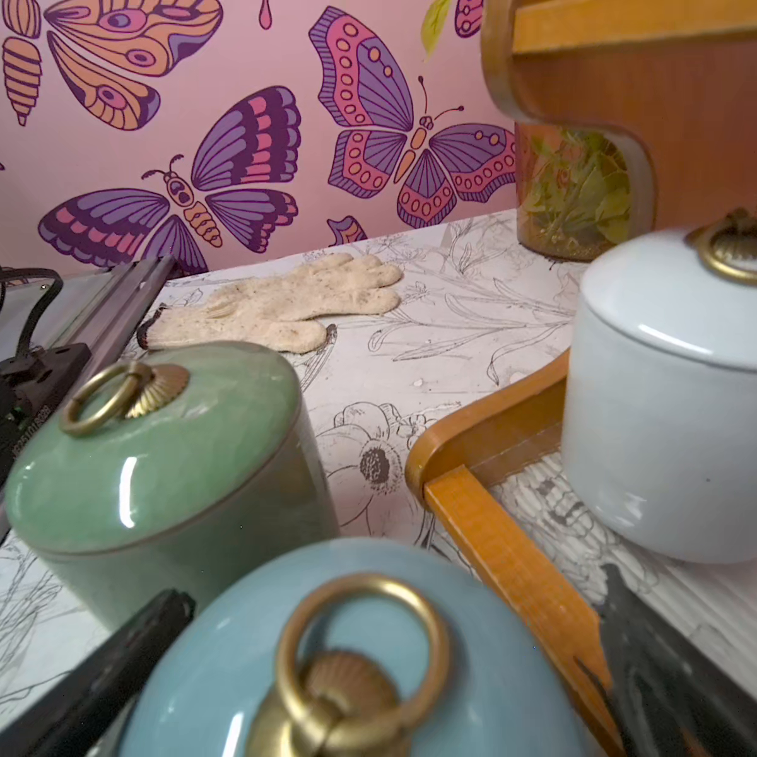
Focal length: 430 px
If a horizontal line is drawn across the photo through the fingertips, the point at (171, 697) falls below it.
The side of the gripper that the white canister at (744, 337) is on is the right.
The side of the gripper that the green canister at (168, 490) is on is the left.
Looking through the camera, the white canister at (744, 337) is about 3.9 inches away.
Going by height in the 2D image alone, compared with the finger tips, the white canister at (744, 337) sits higher.
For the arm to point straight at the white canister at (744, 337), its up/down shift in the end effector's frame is 2.0 inches up.
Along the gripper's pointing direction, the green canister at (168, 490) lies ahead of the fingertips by 0.6 inches.
